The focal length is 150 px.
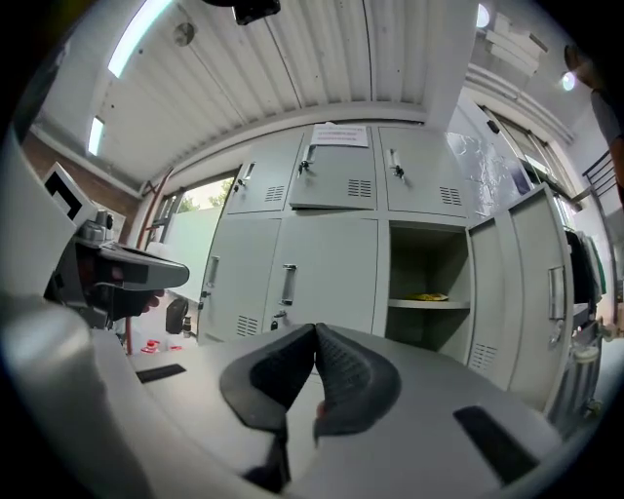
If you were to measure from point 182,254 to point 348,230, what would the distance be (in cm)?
248.8

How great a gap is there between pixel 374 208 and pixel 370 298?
24.7 cm

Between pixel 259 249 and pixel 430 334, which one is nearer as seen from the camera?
pixel 259 249

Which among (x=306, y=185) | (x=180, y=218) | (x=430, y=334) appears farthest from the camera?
(x=180, y=218)

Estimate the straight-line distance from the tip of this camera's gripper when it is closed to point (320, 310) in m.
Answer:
0.27

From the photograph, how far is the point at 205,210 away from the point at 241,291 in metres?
2.13

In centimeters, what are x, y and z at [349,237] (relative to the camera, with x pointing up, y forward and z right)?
(3.9, 39.0, 8.9)

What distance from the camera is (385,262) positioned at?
351 mm

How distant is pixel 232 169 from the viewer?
1849 millimetres

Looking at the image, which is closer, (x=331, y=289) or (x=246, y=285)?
(x=331, y=289)

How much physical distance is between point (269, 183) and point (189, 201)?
271.2 cm

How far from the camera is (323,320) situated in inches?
13.63

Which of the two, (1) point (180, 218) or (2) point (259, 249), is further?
(1) point (180, 218)

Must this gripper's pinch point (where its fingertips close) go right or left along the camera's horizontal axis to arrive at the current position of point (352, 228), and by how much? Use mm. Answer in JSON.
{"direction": "right", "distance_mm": 105}

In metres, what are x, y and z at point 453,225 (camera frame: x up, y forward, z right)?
(0.075, 0.329, 0.391)

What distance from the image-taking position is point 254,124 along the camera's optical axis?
1.38 meters

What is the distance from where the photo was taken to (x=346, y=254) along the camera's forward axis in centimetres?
37.9

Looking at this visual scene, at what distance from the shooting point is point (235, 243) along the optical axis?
1.559 feet

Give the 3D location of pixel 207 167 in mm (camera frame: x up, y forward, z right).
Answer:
(1308, 1791, -1682)

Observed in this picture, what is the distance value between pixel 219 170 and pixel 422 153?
2.53 m

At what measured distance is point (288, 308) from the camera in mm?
373

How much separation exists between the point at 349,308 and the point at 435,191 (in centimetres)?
43.1

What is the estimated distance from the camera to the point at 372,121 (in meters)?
1.14

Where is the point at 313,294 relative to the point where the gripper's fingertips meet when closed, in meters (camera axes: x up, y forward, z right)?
(-0.056, 0.263, -0.001)

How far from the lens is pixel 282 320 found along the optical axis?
0.37m

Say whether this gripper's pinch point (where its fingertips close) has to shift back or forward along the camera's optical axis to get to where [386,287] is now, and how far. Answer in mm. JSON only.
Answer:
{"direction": "forward", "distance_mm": 227}

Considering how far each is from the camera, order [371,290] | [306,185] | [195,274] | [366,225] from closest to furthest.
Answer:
[371,290] → [366,225] → [306,185] → [195,274]
